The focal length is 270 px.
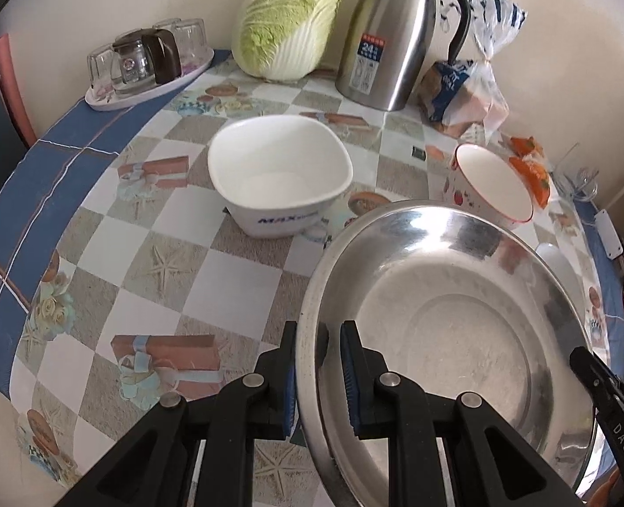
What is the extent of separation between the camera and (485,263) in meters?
0.183

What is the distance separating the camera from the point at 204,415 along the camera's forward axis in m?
0.065

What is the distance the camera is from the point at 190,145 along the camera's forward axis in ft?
0.922

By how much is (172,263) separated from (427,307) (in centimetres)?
20.2

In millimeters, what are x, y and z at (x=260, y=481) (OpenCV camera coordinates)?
(-38, 161, 138)

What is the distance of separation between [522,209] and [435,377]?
236 millimetres

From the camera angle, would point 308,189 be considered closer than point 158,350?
No

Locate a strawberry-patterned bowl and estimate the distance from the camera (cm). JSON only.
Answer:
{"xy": [492, 186], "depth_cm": 28.2}

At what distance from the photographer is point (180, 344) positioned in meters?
0.180

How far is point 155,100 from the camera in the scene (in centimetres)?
32.6

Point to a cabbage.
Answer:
[290,19]

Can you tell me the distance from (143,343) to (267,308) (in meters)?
0.106

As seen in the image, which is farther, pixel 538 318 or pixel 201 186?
pixel 201 186

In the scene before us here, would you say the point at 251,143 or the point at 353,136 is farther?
the point at 353,136

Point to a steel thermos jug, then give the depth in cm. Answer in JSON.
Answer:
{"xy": [395, 37], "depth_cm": 27.4}

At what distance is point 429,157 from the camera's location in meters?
0.329

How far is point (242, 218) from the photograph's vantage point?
0.192 metres

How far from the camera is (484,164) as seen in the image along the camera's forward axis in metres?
0.274

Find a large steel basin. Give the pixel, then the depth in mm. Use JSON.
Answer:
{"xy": [450, 345], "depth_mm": 146}

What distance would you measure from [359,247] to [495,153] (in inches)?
17.00

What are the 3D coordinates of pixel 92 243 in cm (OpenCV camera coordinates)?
(-22.0, -1.1, 20.4)

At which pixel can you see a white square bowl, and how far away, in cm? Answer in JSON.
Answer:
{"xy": [280, 178], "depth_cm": 26.8}
